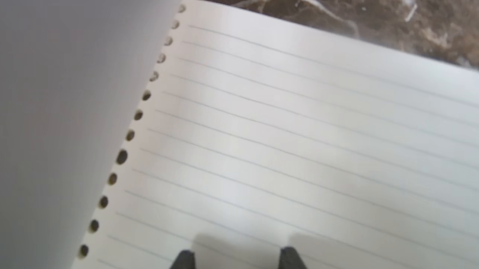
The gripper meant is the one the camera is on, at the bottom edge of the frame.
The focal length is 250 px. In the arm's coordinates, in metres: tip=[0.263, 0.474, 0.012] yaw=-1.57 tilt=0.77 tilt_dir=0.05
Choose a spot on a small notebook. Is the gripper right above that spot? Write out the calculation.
Small notebook: pixel (343, 148)
Going straight down, the gripper lands at: (238, 259)
Offset right in the picture ≈ 0.047 m
Offset up in the picture ≈ 0.043 m
Picture right, in the arm's axes = (cos(yaw), sin(yaw)) = (cos(-1.57), sin(-1.57)) = (0.001, -1.000)
Picture up, in the arm's axes = (-sin(yaw), cos(yaw)) = (1.000, 0.001)
Move = offset right * picture right + offset up * picture up = 0.047 * (0.001, -1.000) + 0.043 * (1.000, 0.001) = (0.043, -0.047) m
New position = tip + move = (0.263, 0.474) + (0.043, -0.047) = (0.306, 0.427) m
Distance to move = sqrt(0.043^2 + (-0.047)^2) = 0.064 m
Lined up (within 0.02 m)? 0.064 >= 0.02, so no
